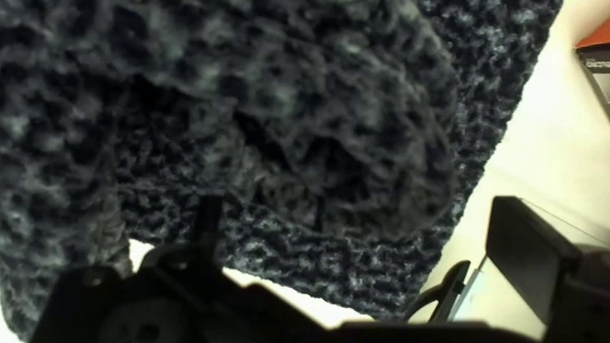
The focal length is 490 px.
**Quick one: the surface at x=557, y=49 or the surface at x=171, y=282, which is farther out from the camera?**
the surface at x=557, y=49

**which is nearer, the surface at x=180, y=328 or the white table at pixel x=548, y=156**
the surface at x=180, y=328

**More than 3 inches between the camera and the surface at x=230, y=121?**
yep

**Is the surface at x=258, y=163 nearer to the camera than the surface at x=437, y=293, or the other way round?**
the surface at x=258, y=163

